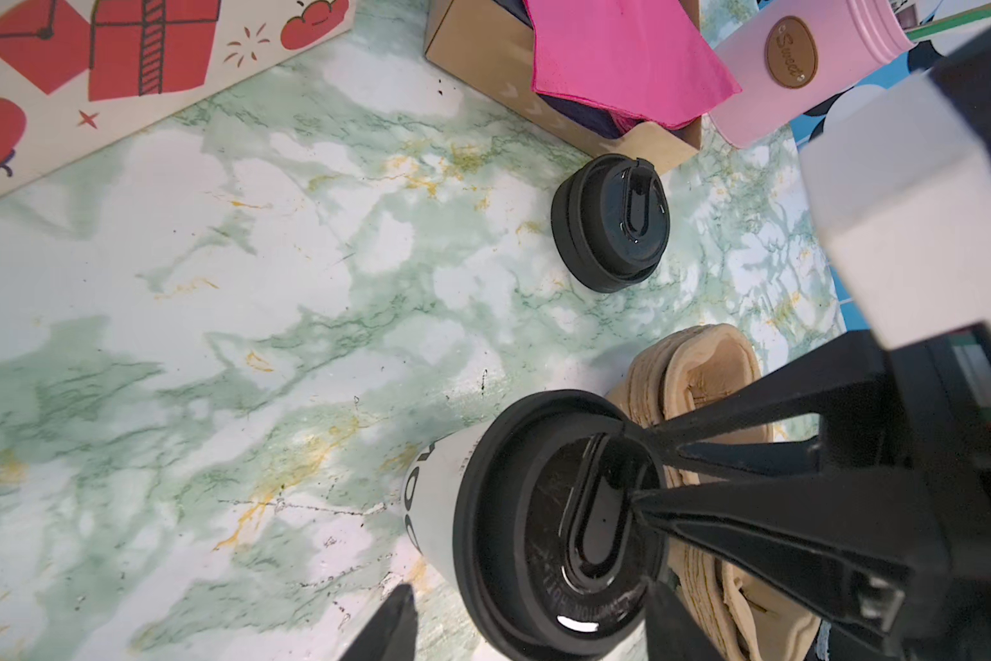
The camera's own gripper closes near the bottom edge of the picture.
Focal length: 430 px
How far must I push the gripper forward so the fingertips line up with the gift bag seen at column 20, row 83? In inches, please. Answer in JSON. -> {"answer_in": 4.1}
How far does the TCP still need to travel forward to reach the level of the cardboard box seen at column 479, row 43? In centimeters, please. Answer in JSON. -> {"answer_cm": 25.0}
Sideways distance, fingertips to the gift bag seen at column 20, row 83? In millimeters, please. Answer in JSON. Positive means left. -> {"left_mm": 164}
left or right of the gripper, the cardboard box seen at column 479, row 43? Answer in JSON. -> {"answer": "left"}
